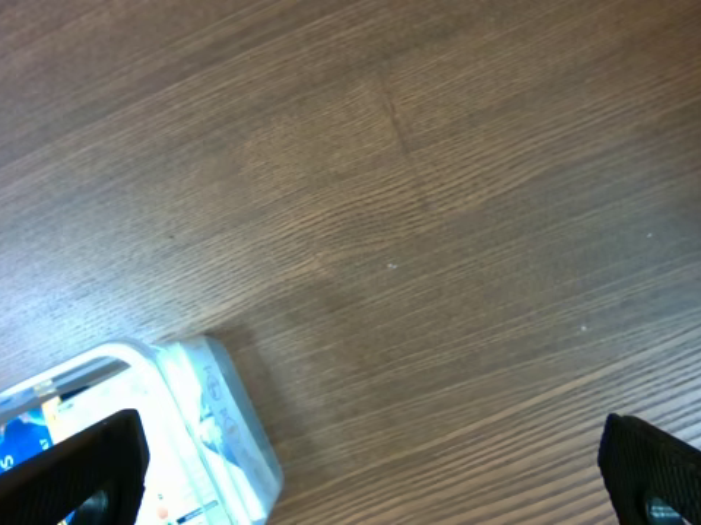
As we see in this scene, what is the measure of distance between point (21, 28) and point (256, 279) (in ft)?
0.754

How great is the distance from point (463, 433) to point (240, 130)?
235mm

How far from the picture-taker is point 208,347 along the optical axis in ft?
0.937

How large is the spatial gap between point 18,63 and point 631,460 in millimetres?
401

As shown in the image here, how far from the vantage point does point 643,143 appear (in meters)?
0.272

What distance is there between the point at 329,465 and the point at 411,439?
0.054 meters

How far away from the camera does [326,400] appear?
0.971 feet

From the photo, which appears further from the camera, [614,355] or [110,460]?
[614,355]

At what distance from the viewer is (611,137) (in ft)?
0.900

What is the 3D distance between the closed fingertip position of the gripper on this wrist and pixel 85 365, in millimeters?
184

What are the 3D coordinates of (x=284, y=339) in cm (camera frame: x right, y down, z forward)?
(-4.1, 4.8, 30.0)

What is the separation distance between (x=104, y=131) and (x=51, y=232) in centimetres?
7.4

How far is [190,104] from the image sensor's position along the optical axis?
31.0 cm

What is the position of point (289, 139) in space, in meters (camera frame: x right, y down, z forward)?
(-0.037, -0.078, 0.301)

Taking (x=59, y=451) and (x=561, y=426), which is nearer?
(x=59, y=451)

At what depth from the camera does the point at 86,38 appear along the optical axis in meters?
0.320

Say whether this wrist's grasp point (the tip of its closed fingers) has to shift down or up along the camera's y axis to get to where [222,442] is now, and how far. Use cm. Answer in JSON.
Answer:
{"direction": "down", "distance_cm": 6.2}

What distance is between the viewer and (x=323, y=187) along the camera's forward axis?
0.298m

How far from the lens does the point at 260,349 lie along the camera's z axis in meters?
0.302

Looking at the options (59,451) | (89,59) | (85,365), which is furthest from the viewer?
(89,59)

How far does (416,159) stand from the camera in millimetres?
290

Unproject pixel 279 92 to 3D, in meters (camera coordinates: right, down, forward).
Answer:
(-0.044, -0.107, 0.302)

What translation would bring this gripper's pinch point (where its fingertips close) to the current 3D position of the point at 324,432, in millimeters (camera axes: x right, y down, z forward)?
(-22, 71, 201)

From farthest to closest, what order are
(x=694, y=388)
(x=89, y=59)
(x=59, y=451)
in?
(x=89, y=59) → (x=694, y=388) → (x=59, y=451)

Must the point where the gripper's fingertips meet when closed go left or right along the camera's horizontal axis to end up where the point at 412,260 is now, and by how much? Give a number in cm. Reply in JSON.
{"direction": "right", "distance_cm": 3.2}

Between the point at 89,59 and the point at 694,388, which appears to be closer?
the point at 694,388

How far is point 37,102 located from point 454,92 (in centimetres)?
27.2
